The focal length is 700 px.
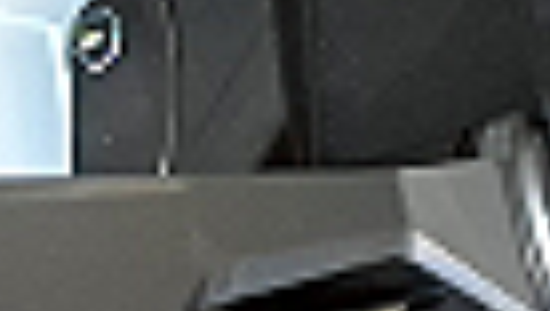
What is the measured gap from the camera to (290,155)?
20.09 inches

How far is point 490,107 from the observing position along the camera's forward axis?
449 mm

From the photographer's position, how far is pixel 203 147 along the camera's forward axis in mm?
560

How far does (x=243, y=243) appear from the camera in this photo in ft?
0.591

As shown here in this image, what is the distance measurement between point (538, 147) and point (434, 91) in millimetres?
137

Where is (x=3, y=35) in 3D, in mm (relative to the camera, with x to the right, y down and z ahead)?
(-283, -129, 779)

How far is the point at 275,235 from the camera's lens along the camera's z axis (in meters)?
0.192

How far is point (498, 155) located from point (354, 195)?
13.2 centimetres

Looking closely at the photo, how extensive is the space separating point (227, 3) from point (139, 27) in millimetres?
96

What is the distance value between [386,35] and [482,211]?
0.246m

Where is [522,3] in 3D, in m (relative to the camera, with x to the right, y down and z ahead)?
(0.160, -0.098, 0.427)

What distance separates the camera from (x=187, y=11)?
0.593 metres

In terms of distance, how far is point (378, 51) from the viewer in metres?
0.511

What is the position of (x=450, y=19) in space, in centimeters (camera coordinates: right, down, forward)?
(12.6, -9.7, 48.0)

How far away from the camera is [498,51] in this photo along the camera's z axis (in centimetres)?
45.2

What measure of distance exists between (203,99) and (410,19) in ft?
0.584

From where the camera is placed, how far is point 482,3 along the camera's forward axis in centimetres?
46.6
